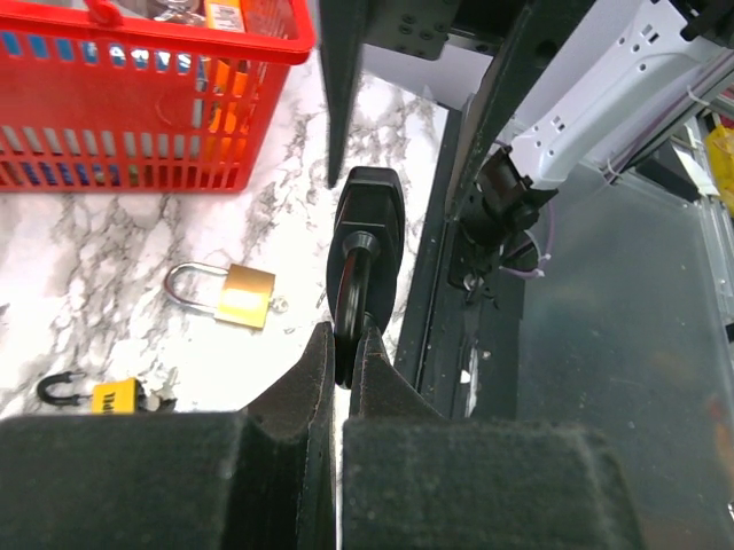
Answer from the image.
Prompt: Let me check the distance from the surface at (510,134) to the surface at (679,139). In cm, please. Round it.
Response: That's roughly 47 centimeters.

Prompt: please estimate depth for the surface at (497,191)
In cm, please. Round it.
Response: That's 54 centimeters.

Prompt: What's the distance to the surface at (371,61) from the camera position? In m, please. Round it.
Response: Depth: 0.76 meters.

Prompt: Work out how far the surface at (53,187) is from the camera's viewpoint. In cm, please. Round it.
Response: 46 centimeters or so.

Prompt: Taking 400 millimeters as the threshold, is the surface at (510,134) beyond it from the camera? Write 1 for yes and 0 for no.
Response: 1

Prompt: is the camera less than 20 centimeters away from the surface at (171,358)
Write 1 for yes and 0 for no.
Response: 0

